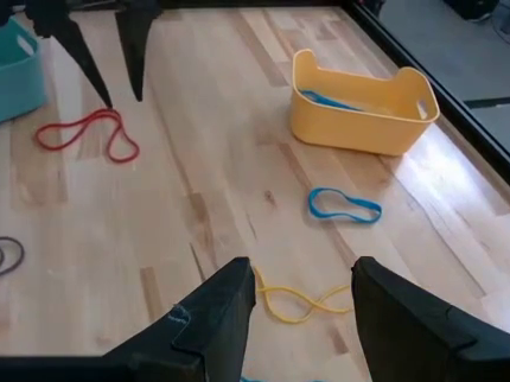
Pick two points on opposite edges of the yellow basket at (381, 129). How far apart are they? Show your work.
Real span ≈ 15.6 cm
Edges: (292, 94), (437, 115)
Span in the image = √((437 - 292)² + (115 - 94)²) = 147 px
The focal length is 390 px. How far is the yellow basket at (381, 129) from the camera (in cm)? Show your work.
Depth = focal length × real span / span in the image = 390 × 15.6 / 147 = 41.4 cm
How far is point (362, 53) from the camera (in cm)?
56.6
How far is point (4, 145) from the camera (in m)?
0.35
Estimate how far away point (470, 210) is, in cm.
39.9
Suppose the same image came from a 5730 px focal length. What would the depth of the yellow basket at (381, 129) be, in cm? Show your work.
Depth = focal length × real span / span in the image = 5730 × 15.6 / 147 = 608.1 cm
